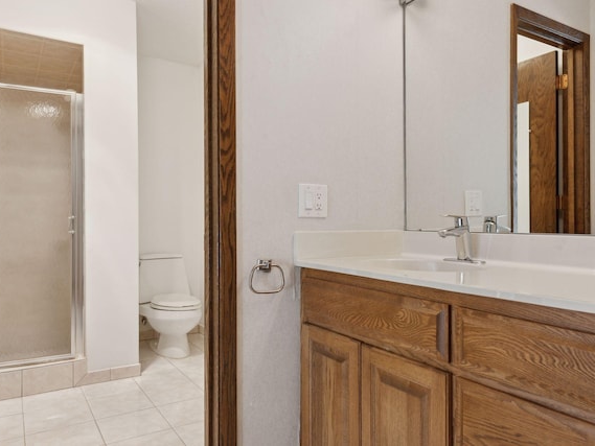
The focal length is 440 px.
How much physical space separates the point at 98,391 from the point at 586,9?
287 centimetres

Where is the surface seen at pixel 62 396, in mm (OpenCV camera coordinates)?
(-1329, 981, 2489)

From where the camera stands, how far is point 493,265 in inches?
54.7

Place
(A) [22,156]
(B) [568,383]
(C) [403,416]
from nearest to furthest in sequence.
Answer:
(B) [568,383] < (C) [403,416] < (A) [22,156]

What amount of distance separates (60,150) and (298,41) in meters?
1.98

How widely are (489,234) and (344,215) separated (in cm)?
50

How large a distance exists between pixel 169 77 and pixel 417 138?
8.93ft

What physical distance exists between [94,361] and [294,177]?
6.46 ft

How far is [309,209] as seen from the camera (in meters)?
1.51

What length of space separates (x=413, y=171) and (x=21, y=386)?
2432 millimetres

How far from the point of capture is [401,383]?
108 centimetres

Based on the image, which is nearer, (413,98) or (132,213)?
(413,98)

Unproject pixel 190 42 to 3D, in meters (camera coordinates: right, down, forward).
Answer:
(-0.82, -1.38, 3.36)

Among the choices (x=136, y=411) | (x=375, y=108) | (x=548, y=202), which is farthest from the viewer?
(x=136, y=411)

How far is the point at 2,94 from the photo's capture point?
2.65 meters

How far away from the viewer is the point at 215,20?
137 centimetres

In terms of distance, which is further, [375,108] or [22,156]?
[22,156]

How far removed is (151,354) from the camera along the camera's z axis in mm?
3260

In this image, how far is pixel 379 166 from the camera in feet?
5.55

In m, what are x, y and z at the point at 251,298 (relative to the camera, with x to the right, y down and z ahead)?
(-0.15, 0.24, 1.42)

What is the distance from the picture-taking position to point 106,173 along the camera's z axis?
2.71 meters

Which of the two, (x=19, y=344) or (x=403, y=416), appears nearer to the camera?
(x=403, y=416)

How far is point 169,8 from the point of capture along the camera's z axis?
2.87m
